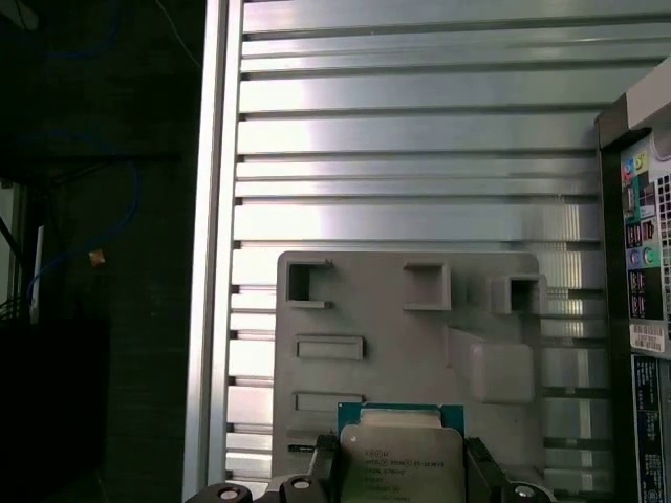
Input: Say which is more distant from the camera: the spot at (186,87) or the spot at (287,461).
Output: The spot at (186,87)
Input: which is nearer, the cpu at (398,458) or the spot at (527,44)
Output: The cpu at (398,458)
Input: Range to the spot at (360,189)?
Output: About 14.8 inches
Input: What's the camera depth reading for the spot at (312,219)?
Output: About 14.9 inches
